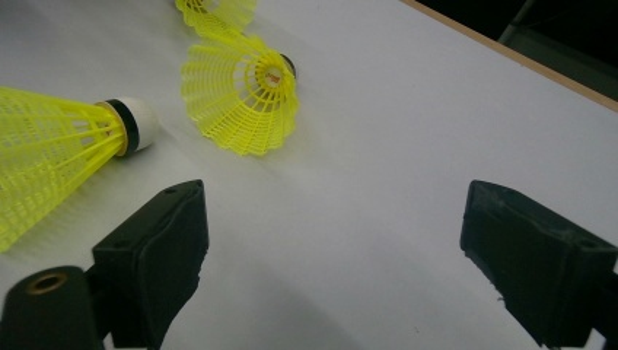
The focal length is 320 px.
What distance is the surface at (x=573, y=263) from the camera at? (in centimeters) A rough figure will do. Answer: 6
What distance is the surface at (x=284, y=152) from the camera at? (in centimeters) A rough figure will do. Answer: 18
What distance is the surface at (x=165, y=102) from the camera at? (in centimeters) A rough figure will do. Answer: 19
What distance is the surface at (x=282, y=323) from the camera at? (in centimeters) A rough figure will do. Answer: 12
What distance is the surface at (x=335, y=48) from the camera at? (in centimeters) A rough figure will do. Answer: 28
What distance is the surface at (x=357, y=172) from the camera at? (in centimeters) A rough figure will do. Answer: 19
